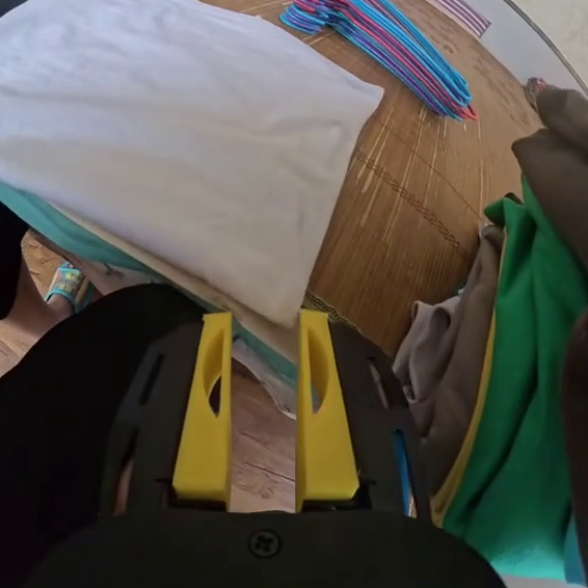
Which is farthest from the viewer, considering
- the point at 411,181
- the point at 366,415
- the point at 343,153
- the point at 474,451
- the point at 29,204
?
the point at 411,181

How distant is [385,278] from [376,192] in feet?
0.303

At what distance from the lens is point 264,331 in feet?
0.630

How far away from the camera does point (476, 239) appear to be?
0.348 metres

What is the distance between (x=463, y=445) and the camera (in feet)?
0.382

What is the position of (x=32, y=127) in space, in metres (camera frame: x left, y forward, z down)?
(0.205, 0.153, -0.142)

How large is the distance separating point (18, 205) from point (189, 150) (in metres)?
0.146

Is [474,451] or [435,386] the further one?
[435,386]

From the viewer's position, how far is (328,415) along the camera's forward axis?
7.4 centimetres

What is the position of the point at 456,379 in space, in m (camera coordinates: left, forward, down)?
(-0.095, 0.150, 0.047)

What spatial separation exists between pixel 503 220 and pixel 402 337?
133 mm

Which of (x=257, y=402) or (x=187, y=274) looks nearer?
(x=187, y=274)

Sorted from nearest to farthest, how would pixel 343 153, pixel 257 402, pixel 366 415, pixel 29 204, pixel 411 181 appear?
pixel 366 415 < pixel 29 204 < pixel 343 153 < pixel 411 181 < pixel 257 402

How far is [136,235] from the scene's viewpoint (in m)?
0.166

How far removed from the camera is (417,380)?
214 mm

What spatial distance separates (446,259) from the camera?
307 millimetres

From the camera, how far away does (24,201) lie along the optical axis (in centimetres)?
15.7

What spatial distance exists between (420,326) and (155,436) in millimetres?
222

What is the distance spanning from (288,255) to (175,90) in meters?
0.182

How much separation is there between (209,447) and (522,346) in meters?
0.143

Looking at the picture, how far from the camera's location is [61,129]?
0.163 metres

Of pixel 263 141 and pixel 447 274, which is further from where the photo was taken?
pixel 447 274

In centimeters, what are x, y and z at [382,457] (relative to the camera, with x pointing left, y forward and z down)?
(-2.3, 6.4, 4.0)
